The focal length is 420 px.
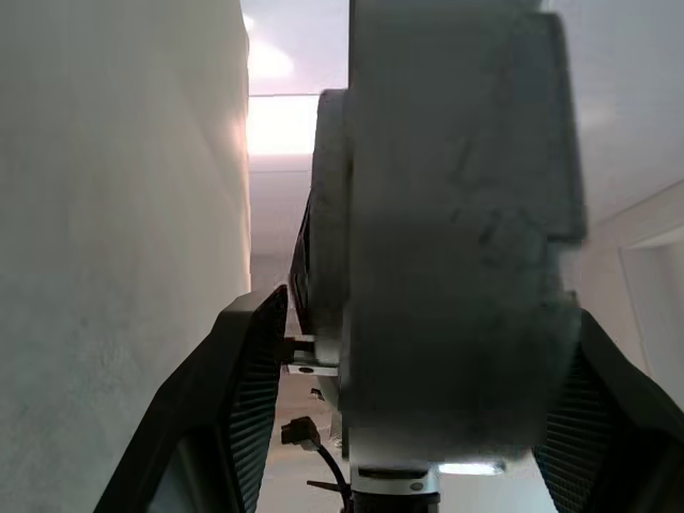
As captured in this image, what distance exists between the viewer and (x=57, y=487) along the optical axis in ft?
0.556

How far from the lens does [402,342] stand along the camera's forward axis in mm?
64

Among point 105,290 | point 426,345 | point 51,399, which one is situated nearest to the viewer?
point 426,345

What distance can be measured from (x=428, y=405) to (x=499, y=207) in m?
0.033

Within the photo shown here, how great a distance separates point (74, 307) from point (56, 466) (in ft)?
0.219

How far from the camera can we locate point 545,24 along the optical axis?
2.71 inches

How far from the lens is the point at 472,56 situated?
0.221 ft

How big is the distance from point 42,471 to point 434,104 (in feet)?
0.645

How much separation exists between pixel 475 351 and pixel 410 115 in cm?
3.8

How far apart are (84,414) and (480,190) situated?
0.691 feet

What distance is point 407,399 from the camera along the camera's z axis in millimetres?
65

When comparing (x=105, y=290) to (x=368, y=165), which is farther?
(x=105, y=290)

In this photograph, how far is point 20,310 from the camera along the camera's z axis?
5.98 inches

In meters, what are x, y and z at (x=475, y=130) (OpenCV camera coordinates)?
(0.020, -0.020, 0.065)

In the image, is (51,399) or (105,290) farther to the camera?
(105,290)

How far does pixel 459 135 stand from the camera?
2.57 inches

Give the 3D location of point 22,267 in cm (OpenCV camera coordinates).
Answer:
(-12.1, 0.4, 15.4)

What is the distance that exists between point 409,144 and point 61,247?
175 millimetres

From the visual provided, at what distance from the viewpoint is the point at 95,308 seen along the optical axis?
206 millimetres

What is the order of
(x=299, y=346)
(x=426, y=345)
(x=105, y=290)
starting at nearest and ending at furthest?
(x=426, y=345), (x=299, y=346), (x=105, y=290)

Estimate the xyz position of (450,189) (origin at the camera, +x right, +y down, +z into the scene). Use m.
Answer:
(0.016, -0.010, 0.064)

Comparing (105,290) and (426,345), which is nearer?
(426,345)

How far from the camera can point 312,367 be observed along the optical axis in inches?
3.71
